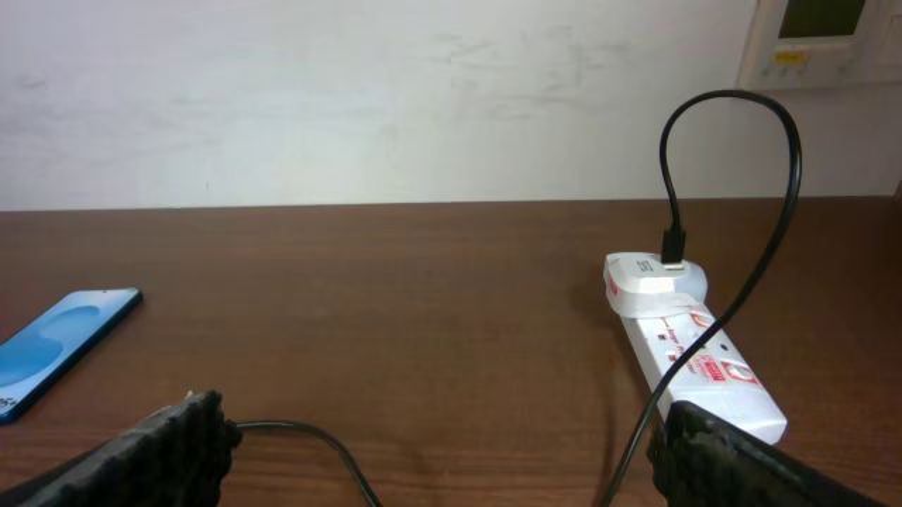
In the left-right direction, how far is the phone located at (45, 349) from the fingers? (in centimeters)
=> 33.1cm to the left
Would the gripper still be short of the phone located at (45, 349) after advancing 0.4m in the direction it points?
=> no
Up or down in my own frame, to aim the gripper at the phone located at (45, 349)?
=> down
